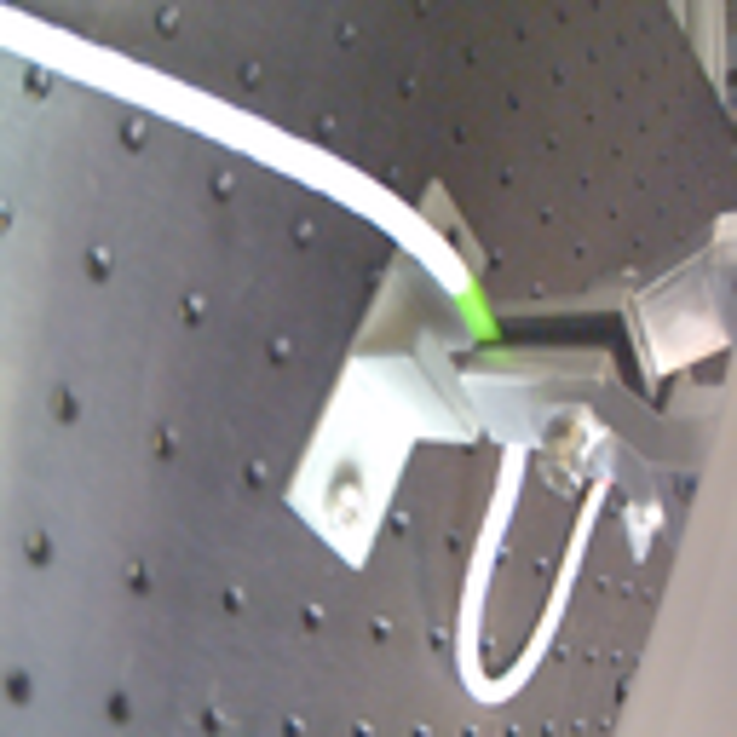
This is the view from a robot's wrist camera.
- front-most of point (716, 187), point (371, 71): point (371, 71)
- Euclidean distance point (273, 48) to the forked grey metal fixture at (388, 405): 82 mm
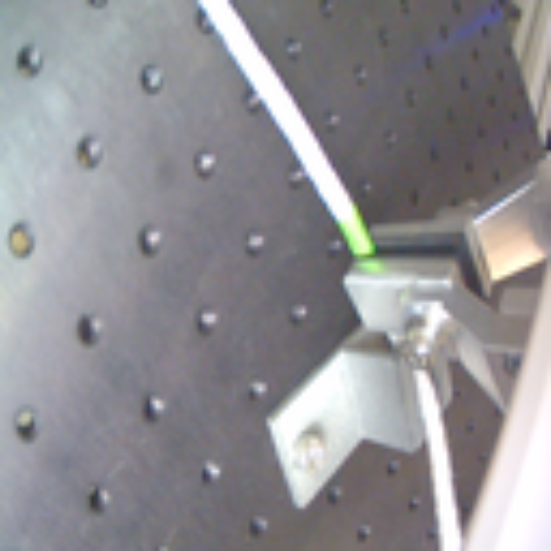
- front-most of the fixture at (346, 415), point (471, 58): the fixture at (346, 415)
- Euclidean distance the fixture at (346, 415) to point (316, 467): 22 mm
